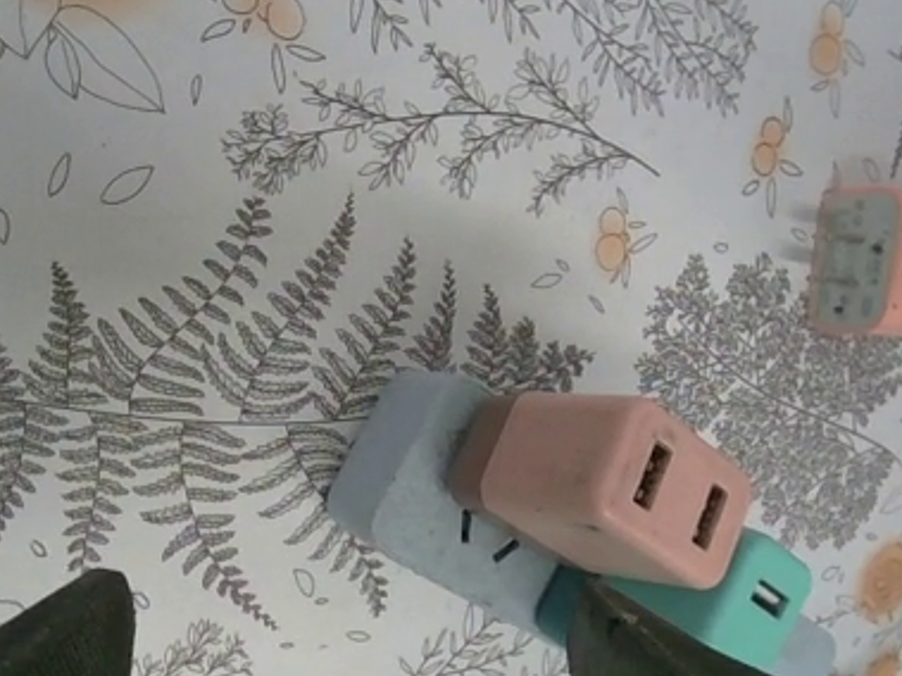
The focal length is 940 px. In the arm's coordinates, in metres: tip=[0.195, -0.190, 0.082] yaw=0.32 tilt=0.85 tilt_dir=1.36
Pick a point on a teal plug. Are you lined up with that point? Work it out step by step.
Teal plug: at (736, 605)
Going straight down, the gripper lands at: (193, 514)
Gap right in the picture ~ 0.088 m
Gap up in the picture ~ -0.014 m
Picture right, in the arm's axes = (cos(yaw), sin(yaw)) = (cos(0.32), sin(0.32)) = (0.949, 0.315)
Picture up, in the arm's axes = (-sin(yaw), cos(yaw)) = (-0.315, 0.949)
Move = gap right * picture right + gap up * picture up = 0.088 * (0.949, 0.315) + (-0.014) * (-0.315, 0.949) = (0.088, 0.014) m
Target = tip + move = (0.195, -0.190) + (0.088, 0.014) = (0.283, -0.176) m
Length of the move = sqrt(0.088**2 + 0.014**2) = 0.089 m
Lined up (within 0.02 m)? 0.089 >= 0.02, so no
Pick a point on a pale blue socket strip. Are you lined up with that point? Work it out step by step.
Pale blue socket strip: at (391, 482)
Going straight down, the gripper lands at: (193, 514)
Gap right in the picture ~ 0.033 m
Gap up in the picture ~ 0.009 m
Picture right, in the arm's axes = (cos(yaw), sin(yaw)) = (cos(0.32), sin(0.32)) = (0.949, 0.315)
Picture up, in the arm's axes = (-sin(yaw), cos(yaw)) = (-0.315, 0.949)
Move = gap right * picture right + gap up * picture up = 0.033 * (0.949, 0.315) + 0.009 * (-0.315, 0.949) = (0.028, 0.019) m
Target = tip + move = (0.195, -0.190) + (0.028, 0.019) = (0.223, -0.171) m
Length of the move = sqrt(0.028**2 + 0.019**2) = 0.034 m
Lined up (within 0.02 m)? 0.034 >= 0.02, so no
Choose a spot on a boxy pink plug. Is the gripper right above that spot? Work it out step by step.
Boxy pink plug: at (891, 260)
Going straight down, the gripper lands at: (193, 514)
Gap right in the picture ~ 0.196 m
Gap up in the picture ~ 0.059 m
Picture right, in the arm's axes = (cos(yaw), sin(yaw)) = (cos(0.32), sin(0.32)) = (0.949, 0.315)
Picture up, in the arm's axes = (-sin(yaw), cos(yaw)) = (-0.315, 0.949)
Move = gap right * picture right + gap up * picture up = 0.196 * (0.949, 0.315) + 0.059 * (-0.315, 0.949) = (0.167, 0.118) m
Target = tip + move = (0.195, -0.190) + (0.167, 0.118) = (0.362, -0.072) m
Length of the move = sqrt(0.167**2 + 0.118**2) = 0.204 m
Lined up (within 0.02 m)? 0.204 >= 0.02, so no
